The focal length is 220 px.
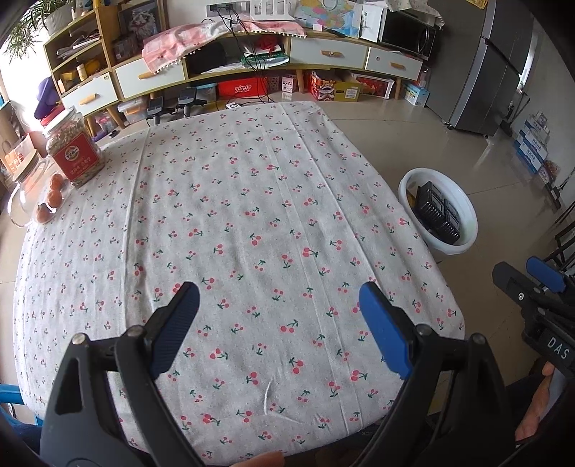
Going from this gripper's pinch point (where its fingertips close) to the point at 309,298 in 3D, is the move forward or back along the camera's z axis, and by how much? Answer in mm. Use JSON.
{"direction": "forward", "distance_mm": 92}

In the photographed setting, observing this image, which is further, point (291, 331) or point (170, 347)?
point (291, 331)

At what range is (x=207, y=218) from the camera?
27.7cm

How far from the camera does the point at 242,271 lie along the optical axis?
0.239 metres

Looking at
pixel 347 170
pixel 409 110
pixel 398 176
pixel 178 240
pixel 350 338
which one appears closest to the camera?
pixel 350 338

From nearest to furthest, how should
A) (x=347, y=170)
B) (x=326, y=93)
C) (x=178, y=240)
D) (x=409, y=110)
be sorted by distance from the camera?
(x=178, y=240)
(x=347, y=170)
(x=326, y=93)
(x=409, y=110)

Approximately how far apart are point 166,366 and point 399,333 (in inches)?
3.56

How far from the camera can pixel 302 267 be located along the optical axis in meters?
0.243

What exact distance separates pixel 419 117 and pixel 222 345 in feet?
5.348

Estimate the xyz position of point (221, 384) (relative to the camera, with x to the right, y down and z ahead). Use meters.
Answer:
(-0.055, 0.155, 0.169)

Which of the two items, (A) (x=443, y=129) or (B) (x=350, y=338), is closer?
(B) (x=350, y=338)

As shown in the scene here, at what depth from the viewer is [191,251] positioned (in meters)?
0.250

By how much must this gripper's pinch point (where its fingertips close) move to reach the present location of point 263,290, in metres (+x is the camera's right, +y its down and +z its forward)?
(-0.015, 0.034, 0.097)

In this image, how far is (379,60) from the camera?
94.9 centimetres

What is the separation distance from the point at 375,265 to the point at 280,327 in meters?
0.131

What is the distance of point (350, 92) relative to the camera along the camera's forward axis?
107.2cm

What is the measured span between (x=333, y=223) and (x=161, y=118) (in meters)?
1.187

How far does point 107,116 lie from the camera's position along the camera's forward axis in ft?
2.922

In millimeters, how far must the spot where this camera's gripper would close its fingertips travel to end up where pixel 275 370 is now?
116

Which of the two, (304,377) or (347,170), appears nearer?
(304,377)

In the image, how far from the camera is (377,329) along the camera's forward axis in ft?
0.280

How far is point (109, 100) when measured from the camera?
0.772 meters

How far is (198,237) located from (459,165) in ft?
4.351

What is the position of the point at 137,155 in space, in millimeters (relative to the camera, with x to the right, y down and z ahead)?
(-266, -133, 341)

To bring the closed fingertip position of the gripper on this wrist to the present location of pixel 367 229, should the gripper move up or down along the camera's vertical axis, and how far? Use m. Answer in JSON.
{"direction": "up", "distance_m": 0.031}

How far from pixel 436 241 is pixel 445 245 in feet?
0.064

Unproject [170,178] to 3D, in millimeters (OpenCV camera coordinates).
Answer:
(-170, -74, 315)
